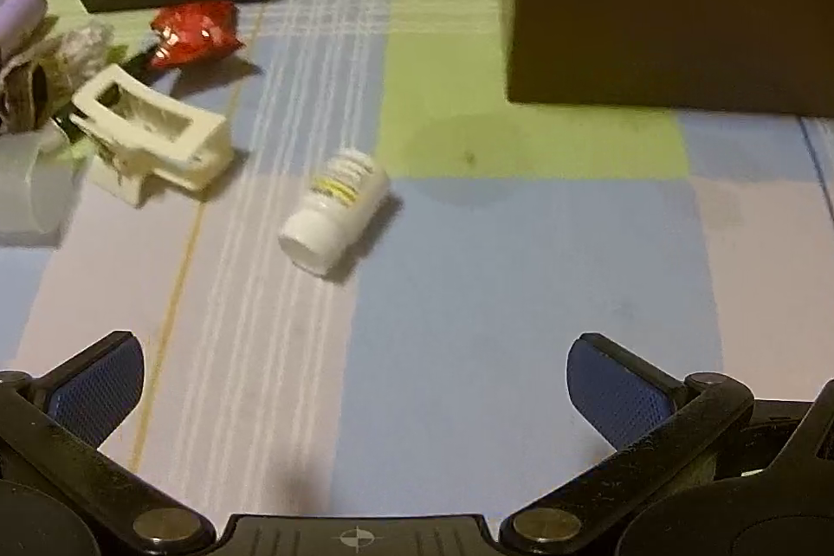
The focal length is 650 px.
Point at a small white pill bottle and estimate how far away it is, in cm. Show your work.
Location: (340, 203)
Edge pixels: (300, 266), (368, 156)
Apparent size = sqrt((368 - 300)**2 + (266 - 156)**2) = 129 px
True size ~ 5.2 cm
Depth = focal length * true size / apparent size = 650 * 5.2 / 129 = 26.2 cm
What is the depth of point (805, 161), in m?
0.268
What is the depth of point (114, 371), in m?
0.109
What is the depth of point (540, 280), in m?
0.252
